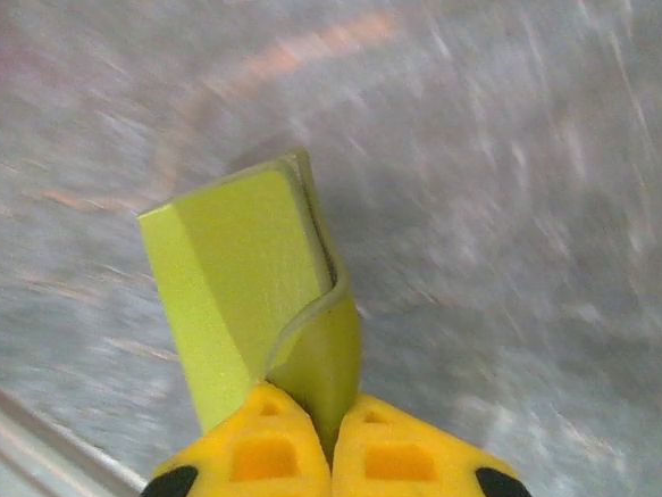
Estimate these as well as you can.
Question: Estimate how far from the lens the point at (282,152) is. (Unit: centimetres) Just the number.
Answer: 14.9

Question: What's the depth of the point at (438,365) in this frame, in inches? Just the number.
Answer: 5.1

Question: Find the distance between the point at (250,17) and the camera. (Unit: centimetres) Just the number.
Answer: 15.1

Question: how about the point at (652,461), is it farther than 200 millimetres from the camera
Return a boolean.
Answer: False

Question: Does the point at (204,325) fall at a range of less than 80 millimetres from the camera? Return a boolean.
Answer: False

